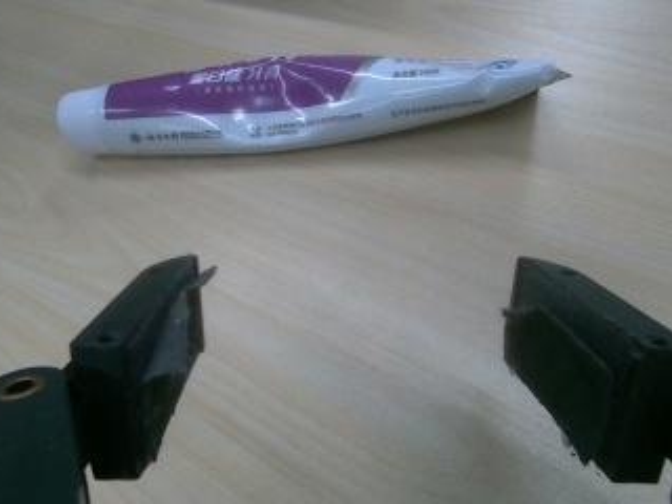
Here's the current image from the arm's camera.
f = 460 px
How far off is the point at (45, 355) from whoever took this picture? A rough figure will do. 16 centimeters
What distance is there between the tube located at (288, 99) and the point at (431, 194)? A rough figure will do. 7 centimeters
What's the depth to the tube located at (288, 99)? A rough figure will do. 18 centimeters
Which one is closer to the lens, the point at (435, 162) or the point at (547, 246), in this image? the point at (547, 246)
